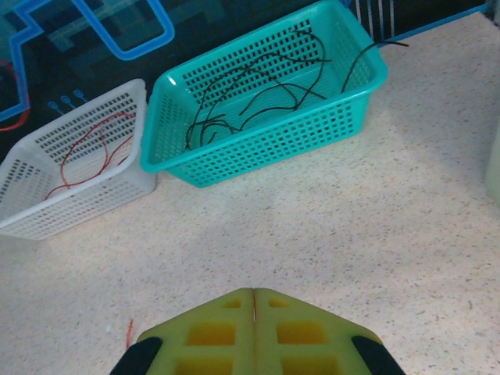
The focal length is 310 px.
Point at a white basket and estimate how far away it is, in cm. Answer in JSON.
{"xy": [30, 169], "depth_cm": 65.6}
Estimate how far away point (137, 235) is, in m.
0.512
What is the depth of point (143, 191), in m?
0.540
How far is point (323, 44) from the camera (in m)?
0.543
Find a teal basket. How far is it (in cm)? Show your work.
Position in the image: (278, 134)
Edge pixels: (141, 155), (378, 49)
Size in the image = sqrt((378 - 141)**2 + (155 - 49)**2) = 260 px
Real size ~ 35.3 cm
Distance from the camera = focal length * real size / size in the image = 310 * 35.3 / 260 = 42.1 cm
